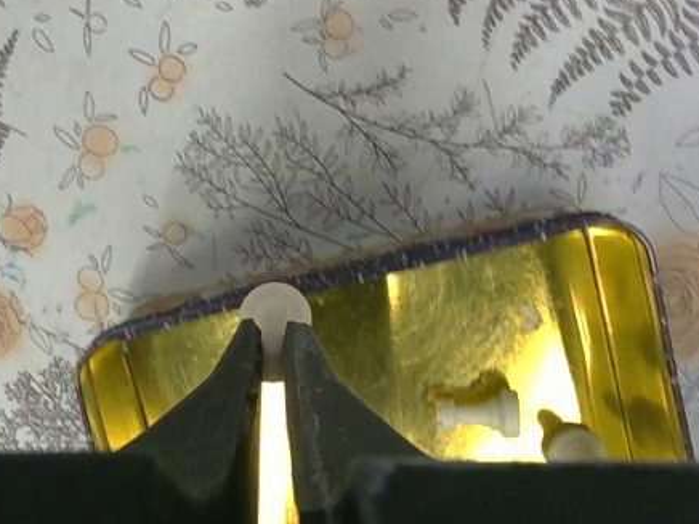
### Estimate the camera's range to point x=230, y=133.
a: 18.2 inches
b: 9.6 inches
b

### Estimate the camera's range to point x=685, y=311.
a: 16.5 inches
b: 10.2 inches
c: 26.9 inches
b

### Estimate the camera's range to point x=574, y=223.
a: 7.9 inches
b: 16.3 inches
a

### Estimate the camera's range to point x=42, y=319.
a: 21.6 inches
b: 47.3 inches
c: 9.9 inches
d: 4.5 inches
c

### Estimate the camera's range to point x=369, y=359.
a: 9.9 inches
b: 2.1 inches
c: 21.5 inches
d: 4.6 inches
a

### Estimate the camera's range to point x=151, y=273.
a: 9.9 inches
b: 5.0 inches
c: 19.6 inches
a

